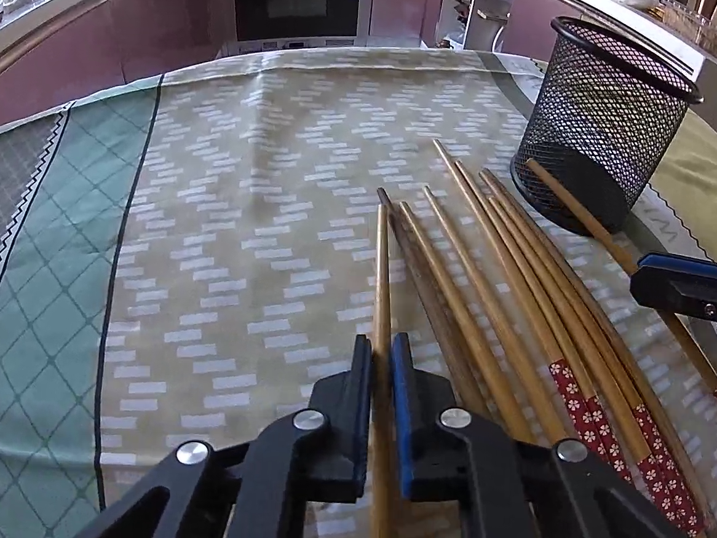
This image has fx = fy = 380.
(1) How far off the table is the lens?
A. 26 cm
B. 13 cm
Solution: B. 13 cm
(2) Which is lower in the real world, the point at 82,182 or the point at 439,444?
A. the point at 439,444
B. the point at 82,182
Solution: B. the point at 82,182
